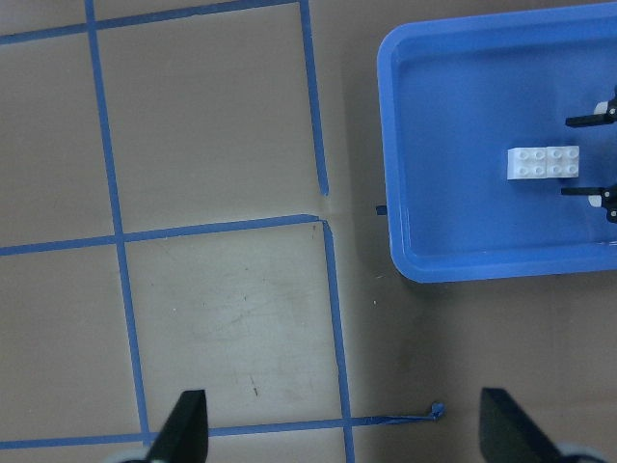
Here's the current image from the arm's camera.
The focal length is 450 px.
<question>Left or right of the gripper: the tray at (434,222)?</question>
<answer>Relative to the end effector, the tray at (434,222) falls on the right.</answer>
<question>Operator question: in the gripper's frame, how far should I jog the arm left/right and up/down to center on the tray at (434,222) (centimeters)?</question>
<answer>The in-plane displacement from the gripper axis to the tray at (434,222) amounts to 12.1 cm right and 3.2 cm up.</answer>
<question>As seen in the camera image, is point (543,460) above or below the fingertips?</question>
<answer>Point (543,460) appears below the fingertips in the camera image.</answer>
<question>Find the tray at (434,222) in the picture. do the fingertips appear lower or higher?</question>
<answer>The fingertips are lower in the picture.</answer>
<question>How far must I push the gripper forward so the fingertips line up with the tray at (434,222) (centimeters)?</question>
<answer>The axial distance from the jaws to the tray at (434,222) is 33.9 cm.</answer>
